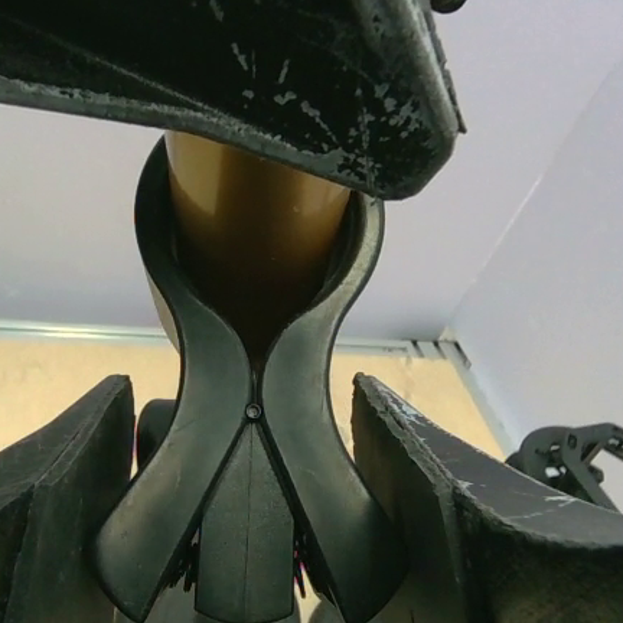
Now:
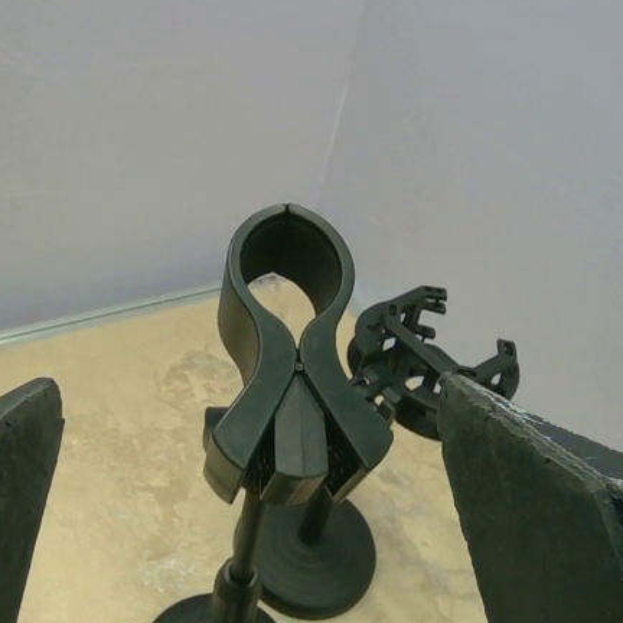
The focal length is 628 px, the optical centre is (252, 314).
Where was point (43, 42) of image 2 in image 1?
hidden
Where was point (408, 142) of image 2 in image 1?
[601, 251]
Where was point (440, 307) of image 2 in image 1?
[621, 452]
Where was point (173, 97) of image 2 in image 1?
hidden
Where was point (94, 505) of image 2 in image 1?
hidden
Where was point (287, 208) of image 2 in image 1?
moved
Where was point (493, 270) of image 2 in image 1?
out of view
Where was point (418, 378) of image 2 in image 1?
hidden
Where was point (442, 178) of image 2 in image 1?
out of view
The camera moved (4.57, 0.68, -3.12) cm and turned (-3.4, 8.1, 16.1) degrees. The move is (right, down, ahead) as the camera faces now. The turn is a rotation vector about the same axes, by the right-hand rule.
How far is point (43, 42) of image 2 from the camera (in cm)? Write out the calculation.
Same point in image 1: hidden, so can't triangulate
Depth by eye ≈ 51.3 cm
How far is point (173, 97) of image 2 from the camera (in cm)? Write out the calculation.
Same point in image 1: hidden, so can't triangulate
Depth by eye ≈ 59.9 cm
